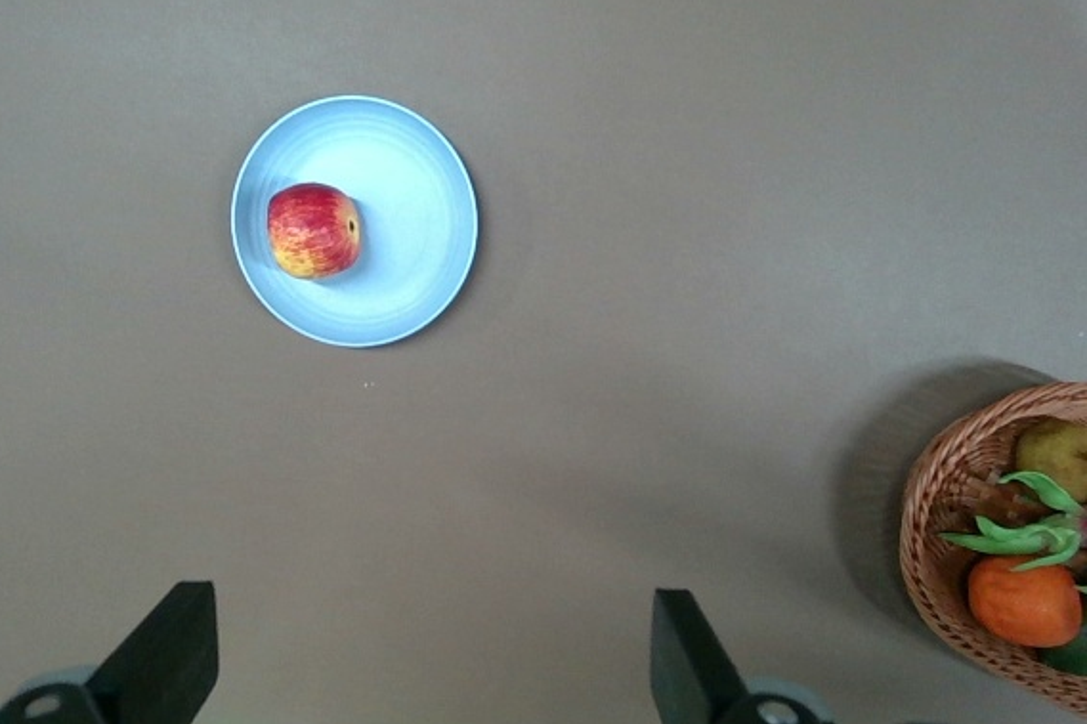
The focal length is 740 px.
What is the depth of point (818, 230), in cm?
60.7
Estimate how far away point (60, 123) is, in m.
0.617
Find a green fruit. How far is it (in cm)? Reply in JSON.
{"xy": [1051, 447], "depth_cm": 58.2}
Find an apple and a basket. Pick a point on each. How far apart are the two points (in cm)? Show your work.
Apple: pixel (312, 218), depth ~ 54.4 cm
Basket: pixel (954, 486), depth ~ 60.5 cm
Offset across the image ~ 55.4 cm
Depth offset = 60.5 - 54.4 = 6.1 cm
Total distance = sqrt(offset across the image**2 + depth offset**2) = sqrt(55.4**2 + 6.1**2) = 55.7 cm
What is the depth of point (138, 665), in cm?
11.8
